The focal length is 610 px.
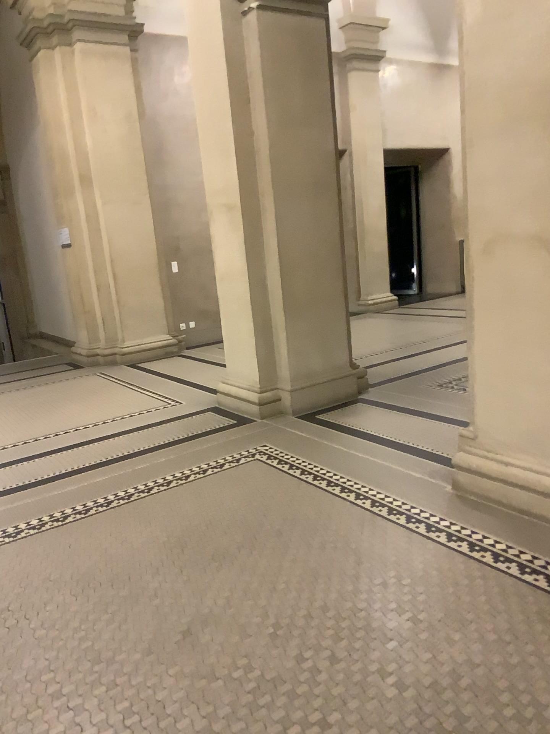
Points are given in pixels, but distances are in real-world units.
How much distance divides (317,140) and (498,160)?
2.30 meters

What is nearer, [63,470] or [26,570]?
[26,570]

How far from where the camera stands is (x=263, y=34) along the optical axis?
4.47 metres

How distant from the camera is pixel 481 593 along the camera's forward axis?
2.32 metres

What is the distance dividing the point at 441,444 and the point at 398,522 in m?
1.09

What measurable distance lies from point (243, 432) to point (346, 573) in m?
2.08

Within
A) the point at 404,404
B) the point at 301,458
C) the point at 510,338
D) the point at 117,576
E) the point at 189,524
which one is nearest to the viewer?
the point at 117,576

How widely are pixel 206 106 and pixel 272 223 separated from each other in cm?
114

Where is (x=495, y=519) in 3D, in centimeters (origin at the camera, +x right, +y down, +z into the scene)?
(105, 76, 288)

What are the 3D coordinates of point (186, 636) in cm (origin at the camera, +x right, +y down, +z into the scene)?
(-32, 102, 222)

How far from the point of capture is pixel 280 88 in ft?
14.9

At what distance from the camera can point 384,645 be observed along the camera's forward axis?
208cm

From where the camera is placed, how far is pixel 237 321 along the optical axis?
4996 millimetres

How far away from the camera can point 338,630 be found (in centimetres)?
218

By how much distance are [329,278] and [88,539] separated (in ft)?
9.29

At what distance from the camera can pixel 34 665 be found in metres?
2.15

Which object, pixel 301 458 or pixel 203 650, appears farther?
pixel 301 458

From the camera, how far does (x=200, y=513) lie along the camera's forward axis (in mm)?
3240

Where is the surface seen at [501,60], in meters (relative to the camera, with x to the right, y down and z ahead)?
(1.00, -1.31, 2.65)

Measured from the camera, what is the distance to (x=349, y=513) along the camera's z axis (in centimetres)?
309

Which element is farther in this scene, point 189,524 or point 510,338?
point 189,524

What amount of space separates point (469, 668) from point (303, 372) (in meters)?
3.18

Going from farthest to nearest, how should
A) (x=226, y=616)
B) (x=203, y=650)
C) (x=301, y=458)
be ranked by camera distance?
(x=301, y=458)
(x=226, y=616)
(x=203, y=650)
